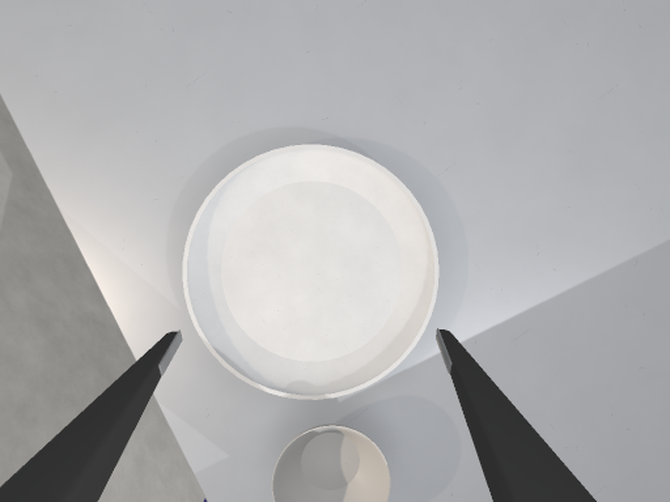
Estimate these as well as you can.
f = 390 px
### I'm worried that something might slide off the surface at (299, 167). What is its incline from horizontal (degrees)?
22

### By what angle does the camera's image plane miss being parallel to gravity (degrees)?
88

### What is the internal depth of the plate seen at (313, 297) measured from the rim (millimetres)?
15

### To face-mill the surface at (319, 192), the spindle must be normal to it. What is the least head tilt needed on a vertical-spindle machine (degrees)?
0

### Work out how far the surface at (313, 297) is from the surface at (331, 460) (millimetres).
170

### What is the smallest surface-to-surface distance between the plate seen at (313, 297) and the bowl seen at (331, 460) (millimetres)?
23

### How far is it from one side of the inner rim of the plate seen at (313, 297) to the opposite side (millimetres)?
243

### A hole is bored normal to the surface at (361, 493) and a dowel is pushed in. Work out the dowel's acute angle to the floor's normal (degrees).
51

